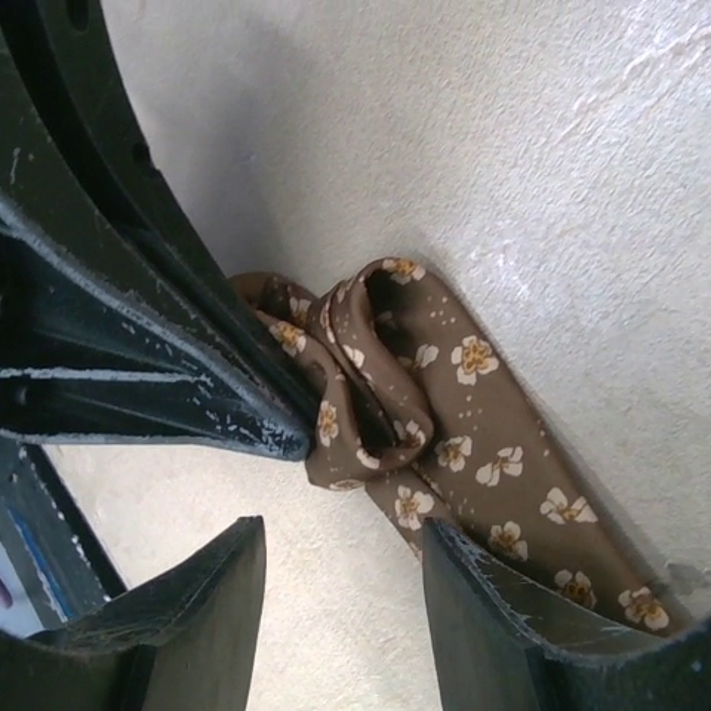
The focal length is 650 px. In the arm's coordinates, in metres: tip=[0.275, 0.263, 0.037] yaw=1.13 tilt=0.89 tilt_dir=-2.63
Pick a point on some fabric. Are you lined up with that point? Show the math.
Fabric: at (436, 440)
Where the gripper would land if lowered straight down: (400, 491)
Offset right in the picture: about 0.009 m
Offset up in the picture: about 0.015 m
Picture right, in the arm's axes = (cos(yaw), sin(yaw)) = (cos(1.13), sin(1.13)) = (0.427, 0.904)
Picture up, in the arm's axes = (-sin(yaw), cos(yaw)) = (-0.904, 0.427)
Move = offset right * picture right + offset up * picture up = 0.009 * (0.427, 0.904) + 0.015 * (-0.904, 0.427) = (-0.010, 0.015) m
Goal = tip + move = (0.275, 0.263) + (-0.010, 0.015) = (0.265, 0.278) m
Distance to move = sqrt((-0.010)^2 + 0.015^2) = 0.018 m
Lined up (within 0.02 m)? 0.018 < 0.02, so yes
